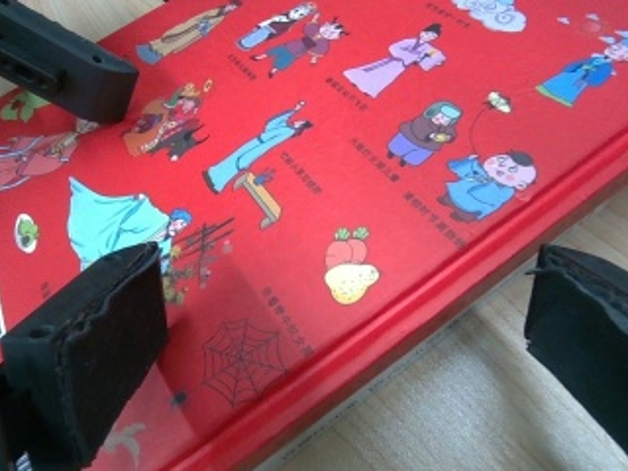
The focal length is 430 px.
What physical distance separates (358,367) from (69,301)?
56mm

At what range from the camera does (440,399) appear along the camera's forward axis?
0.115 m

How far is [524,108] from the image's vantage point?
0.112 m

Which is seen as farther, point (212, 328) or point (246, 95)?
point (246, 95)

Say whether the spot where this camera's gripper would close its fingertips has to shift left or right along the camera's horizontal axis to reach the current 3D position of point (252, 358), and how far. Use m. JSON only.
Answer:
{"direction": "left", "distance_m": 0.021}

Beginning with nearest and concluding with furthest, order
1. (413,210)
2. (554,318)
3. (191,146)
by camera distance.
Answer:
(554,318)
(413,210)
(191,146)

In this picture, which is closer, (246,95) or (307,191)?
(307,191)

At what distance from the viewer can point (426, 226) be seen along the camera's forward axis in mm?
101

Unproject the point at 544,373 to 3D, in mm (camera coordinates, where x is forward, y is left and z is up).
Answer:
(114, -62, -37)

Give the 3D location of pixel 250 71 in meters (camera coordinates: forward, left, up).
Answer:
(0.142, 0.021, 0.055)

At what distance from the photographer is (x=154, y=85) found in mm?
150

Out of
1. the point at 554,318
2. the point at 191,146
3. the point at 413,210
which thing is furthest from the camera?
the point at 191,146

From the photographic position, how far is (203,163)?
12.5 cm

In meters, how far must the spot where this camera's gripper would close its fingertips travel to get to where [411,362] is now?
0.035

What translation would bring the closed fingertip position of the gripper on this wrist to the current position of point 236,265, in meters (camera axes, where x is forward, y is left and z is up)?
(-0.007, 0.027, 0.001)

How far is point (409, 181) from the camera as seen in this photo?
0.353 feet

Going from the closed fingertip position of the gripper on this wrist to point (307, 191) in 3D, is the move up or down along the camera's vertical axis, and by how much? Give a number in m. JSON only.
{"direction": "up", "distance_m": 0.020}

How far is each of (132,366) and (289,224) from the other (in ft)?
0.163

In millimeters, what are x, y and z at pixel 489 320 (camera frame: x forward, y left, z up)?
(123, -51, -25)

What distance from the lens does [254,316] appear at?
0.098 meters

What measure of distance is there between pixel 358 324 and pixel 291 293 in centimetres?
1.7

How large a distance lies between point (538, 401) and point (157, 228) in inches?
4.38

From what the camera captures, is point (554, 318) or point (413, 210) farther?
point (413, 210)

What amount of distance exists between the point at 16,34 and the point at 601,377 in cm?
16.0

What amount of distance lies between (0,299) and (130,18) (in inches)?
7.65

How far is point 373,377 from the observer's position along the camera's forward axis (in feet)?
0.316

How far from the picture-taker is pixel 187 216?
117mm
